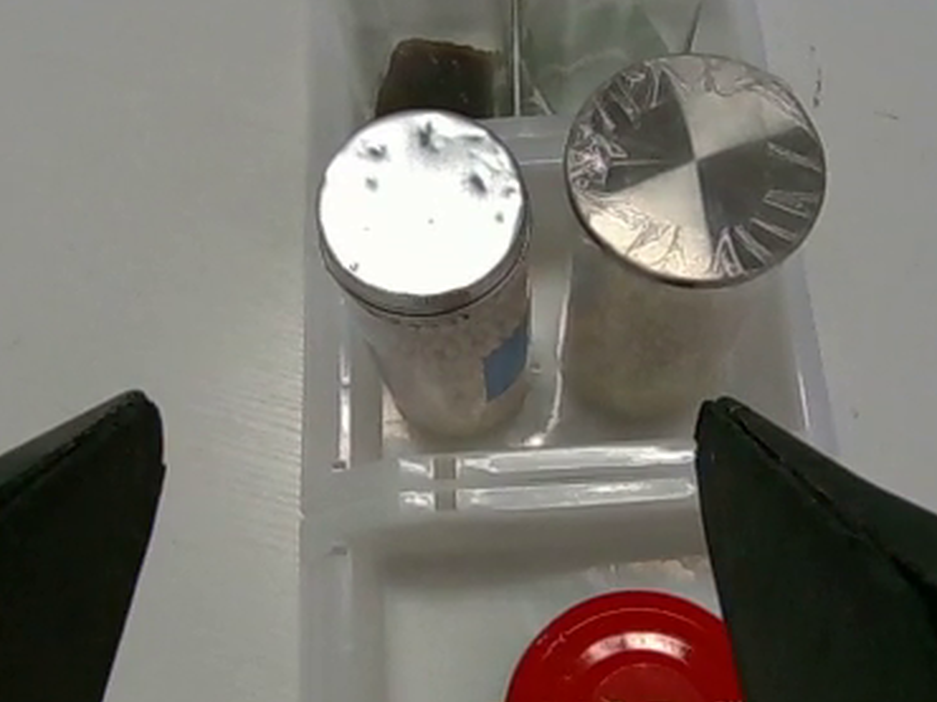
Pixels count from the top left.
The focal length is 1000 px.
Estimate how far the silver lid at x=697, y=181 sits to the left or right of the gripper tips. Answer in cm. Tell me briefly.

6.5 centimetres to the right.

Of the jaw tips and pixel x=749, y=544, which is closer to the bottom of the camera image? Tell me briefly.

Pixel x=749, y=544 is nearer the bottom of the camera image than the jaw tips.

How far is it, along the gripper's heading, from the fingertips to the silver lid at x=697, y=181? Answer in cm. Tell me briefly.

Estimated 10.9 centimetres.

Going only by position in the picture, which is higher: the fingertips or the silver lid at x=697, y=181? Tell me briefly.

In the picture, the silver lid at x=697, y=181 appears higher than the fingertips.

